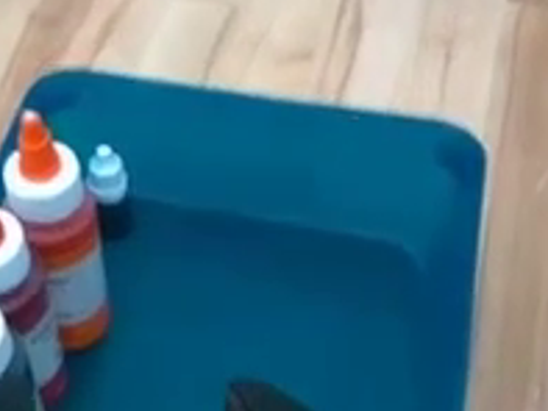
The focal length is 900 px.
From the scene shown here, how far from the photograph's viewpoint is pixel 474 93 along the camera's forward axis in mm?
492

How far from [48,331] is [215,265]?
10.6cm

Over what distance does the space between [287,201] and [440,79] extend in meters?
0.123

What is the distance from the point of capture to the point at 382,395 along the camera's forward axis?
37.5 cm

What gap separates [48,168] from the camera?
11.99 inches

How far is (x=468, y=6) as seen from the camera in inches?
21.09

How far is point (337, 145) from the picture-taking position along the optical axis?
1.295 ft

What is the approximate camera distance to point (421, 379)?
376 mm

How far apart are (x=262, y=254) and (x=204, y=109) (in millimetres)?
72

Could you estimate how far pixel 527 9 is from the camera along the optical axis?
21.09 inches

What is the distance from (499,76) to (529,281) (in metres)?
0.128

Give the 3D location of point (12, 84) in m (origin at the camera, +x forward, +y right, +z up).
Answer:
(0.479, -0.141, 0.067)

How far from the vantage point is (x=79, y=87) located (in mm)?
394

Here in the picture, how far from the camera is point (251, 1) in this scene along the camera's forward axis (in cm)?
53.4

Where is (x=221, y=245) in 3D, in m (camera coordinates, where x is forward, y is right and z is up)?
(0.419, -0.025, -0.018)

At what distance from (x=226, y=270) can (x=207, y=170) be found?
4.6 cm

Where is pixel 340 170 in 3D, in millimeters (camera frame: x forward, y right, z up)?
(405, 26, 14)

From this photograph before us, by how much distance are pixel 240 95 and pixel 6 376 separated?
0.162m
